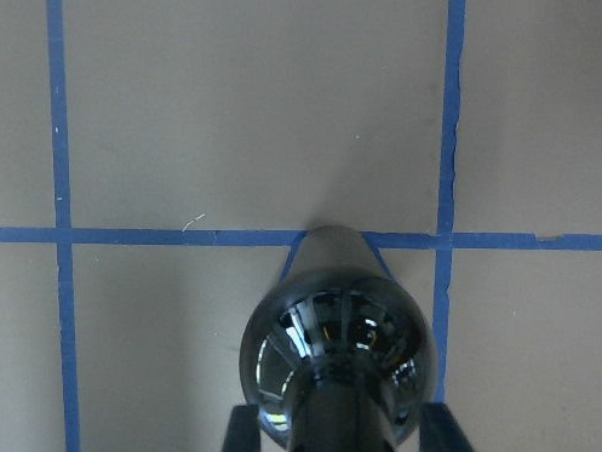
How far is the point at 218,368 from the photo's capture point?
1.209 feet

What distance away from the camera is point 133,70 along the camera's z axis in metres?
0.346

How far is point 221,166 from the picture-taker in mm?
351

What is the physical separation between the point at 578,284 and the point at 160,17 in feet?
1.001

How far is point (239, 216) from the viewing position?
0.354 metres

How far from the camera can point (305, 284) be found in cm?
19.8

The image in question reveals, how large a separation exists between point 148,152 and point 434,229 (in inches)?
7.30

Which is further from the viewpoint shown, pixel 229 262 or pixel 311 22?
pixel 229 262

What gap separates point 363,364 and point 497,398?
226mm

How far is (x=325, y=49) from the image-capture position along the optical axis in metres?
0.338

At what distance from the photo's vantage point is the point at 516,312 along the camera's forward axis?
0.352 m

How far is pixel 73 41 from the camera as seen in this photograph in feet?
1.136

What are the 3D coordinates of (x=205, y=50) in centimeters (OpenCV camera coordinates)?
(-5.8, -10.7, 34.2)

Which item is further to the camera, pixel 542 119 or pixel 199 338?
pixel 199 338

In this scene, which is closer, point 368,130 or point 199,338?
point 368,130

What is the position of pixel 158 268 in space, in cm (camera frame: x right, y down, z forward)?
(-9.2, 2.7, 36.2)

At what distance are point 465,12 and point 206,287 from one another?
0.231m

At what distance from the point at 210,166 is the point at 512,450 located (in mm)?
268

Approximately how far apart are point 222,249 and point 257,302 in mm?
41

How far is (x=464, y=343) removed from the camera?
1.169 ft

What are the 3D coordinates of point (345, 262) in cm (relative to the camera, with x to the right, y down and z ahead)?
(1.7, 1.4, 21.4)
